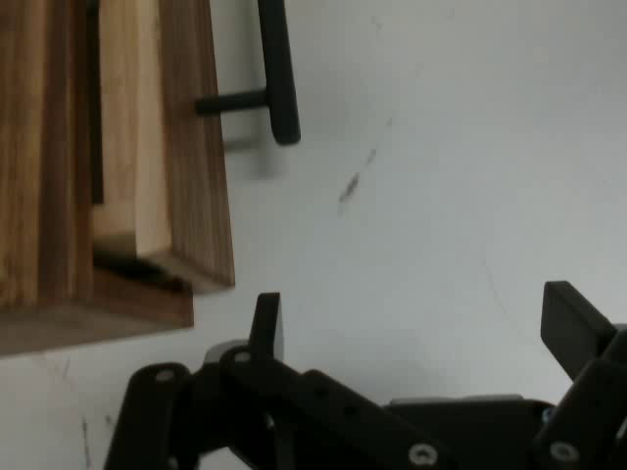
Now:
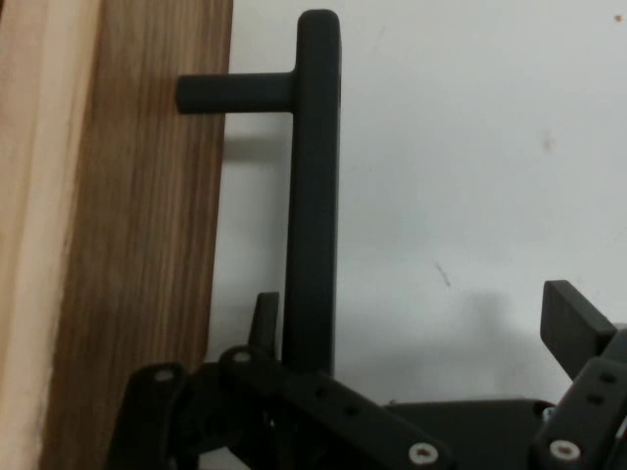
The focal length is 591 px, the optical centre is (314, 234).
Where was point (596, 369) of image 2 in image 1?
on the gripper
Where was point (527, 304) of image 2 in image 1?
[424, 33]
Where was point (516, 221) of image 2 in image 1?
out of view
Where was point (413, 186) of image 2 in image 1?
out of view
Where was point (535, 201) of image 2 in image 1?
out of view
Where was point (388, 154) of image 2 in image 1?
out of view
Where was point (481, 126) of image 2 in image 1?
out of view
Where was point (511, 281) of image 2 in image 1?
[414, 23]
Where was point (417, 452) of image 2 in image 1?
on the gripper
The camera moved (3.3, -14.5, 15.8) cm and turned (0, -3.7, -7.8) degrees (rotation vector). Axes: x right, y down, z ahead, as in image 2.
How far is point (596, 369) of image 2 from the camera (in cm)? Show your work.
In image 1: it moves with the camera, so can't triangulate
Depth: about 11.7 cm
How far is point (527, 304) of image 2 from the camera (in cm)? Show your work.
In image 1: (424, 33)
Lens distortion: small
Corrected for the turn = (424, 33) rotated by (0, 3.7, 7.8) degrees = (491, 50)
Shift in y = 50 - 304 = -254 px
Pixels from centre = 50 - 234 = -184 px
Depth = (focal length * move down - pixels from centre * move ahead) / shift = (591 * (-14.5) - (-184) * 15.8) / (-254) = (-8569.5 - (-2907.2)) / (-254) = -5662.3 / (-254) = 22.3 cm
